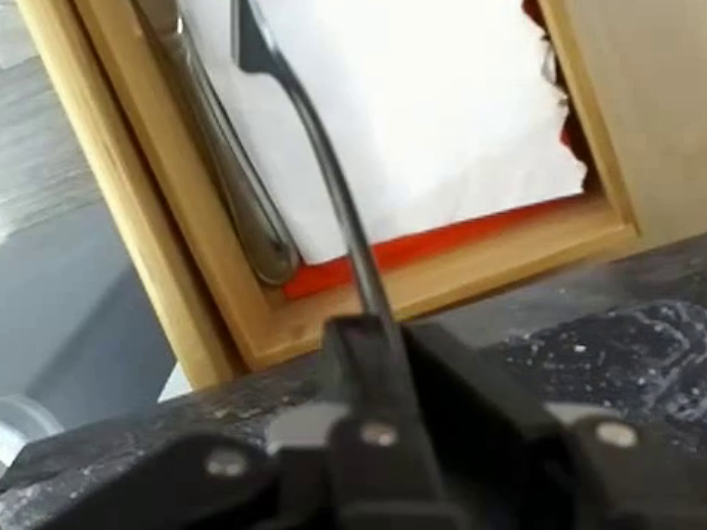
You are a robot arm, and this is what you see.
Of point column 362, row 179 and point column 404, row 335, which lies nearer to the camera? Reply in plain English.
Point column 404, row 335.
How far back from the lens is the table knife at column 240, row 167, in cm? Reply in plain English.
45 cm.
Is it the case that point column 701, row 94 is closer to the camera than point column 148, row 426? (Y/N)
N
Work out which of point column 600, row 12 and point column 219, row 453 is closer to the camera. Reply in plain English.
Point column 219, row 453 is nearer.
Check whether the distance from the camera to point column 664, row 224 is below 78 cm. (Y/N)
Y
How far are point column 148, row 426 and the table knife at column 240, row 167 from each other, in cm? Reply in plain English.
They're about 14 cm apart.
